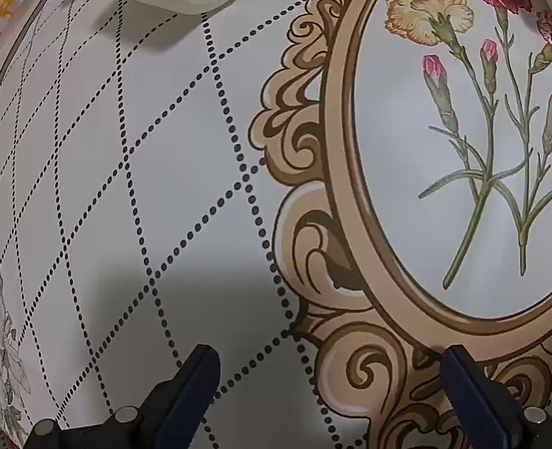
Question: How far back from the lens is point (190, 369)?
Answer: 3.7in.

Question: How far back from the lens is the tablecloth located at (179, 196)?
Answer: 5.8in.

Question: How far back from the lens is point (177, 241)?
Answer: 5.7in.

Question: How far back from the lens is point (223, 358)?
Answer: 5.2in.

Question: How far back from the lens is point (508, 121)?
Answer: 4.6in.

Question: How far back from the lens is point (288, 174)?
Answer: 5.4in.

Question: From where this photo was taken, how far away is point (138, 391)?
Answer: 5.6in.

